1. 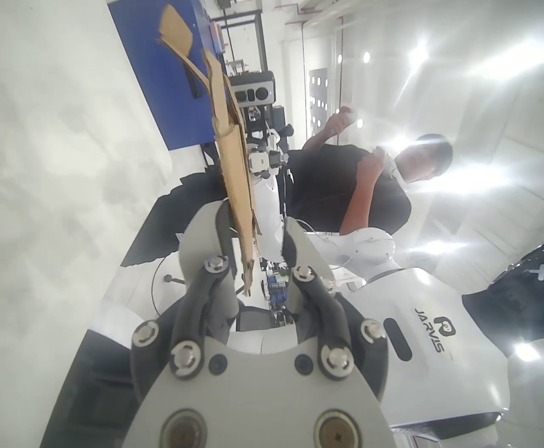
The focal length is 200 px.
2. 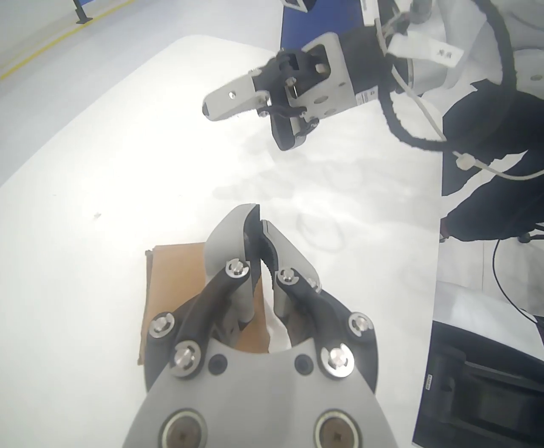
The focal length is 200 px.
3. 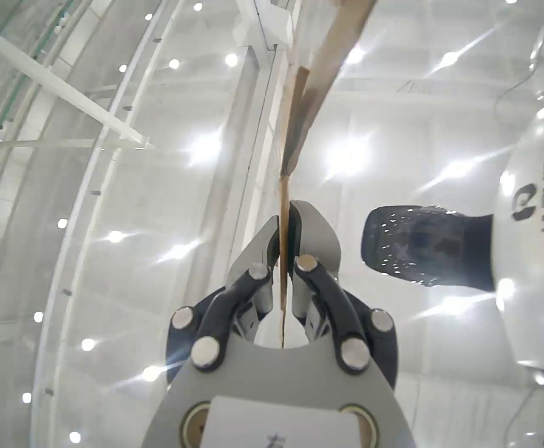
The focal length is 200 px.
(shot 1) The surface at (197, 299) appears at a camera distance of 0.07 metres.
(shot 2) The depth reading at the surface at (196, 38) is 0.45 metres.
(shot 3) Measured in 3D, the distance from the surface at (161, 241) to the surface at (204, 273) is 1.09 metres.
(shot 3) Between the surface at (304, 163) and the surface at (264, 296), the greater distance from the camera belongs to the surface at (304, 163).
